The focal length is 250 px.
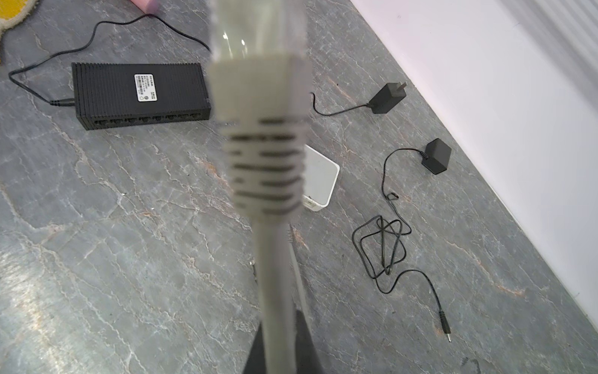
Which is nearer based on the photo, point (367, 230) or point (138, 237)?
point (138, 237)

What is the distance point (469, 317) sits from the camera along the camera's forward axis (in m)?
0.409

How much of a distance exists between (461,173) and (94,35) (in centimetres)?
63.1

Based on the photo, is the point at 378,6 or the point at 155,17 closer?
the point at 155,17

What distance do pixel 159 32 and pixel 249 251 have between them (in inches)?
12.53

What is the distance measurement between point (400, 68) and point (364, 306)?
450mm

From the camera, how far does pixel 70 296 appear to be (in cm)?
22.3

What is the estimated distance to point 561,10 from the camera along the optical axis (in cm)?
39.7

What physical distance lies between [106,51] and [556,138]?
70.5cm

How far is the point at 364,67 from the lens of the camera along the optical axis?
1.645ft

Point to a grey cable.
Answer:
[276,316]

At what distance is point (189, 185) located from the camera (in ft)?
0.978

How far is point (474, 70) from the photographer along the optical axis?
0.493 metres

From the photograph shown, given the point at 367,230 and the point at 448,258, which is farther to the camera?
the point at 448,258

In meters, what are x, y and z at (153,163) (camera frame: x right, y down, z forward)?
(-0.174, -0.027, 0.289)

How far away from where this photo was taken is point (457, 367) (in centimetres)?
37.2

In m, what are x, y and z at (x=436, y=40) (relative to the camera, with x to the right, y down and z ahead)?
(0.264, -0.267, 0.511)

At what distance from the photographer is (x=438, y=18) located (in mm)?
494

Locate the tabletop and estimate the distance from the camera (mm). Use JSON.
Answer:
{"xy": [71, 257], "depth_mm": 231}
